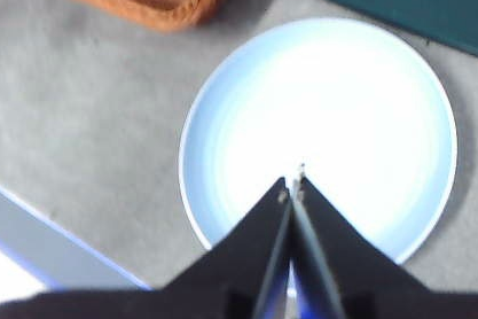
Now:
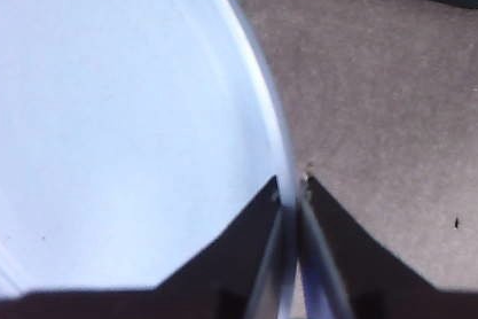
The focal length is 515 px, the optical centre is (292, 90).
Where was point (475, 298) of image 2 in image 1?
on the gripper
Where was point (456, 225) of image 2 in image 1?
out of view
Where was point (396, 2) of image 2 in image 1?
out of view
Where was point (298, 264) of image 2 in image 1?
on the gripper
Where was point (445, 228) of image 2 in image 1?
out of view
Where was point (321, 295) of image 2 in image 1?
on the gripper
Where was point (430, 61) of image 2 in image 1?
out of view
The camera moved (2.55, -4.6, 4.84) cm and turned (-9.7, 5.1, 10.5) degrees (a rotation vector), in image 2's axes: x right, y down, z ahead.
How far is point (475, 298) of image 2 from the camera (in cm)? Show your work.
In image 1: it moves with the camera, so can't triangulate
Estimated depth ≈ 5.8 cm
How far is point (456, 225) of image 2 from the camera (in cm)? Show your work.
In image 1: out of view, so can't triangulate
Estimated depth ≈ 29.7 cm
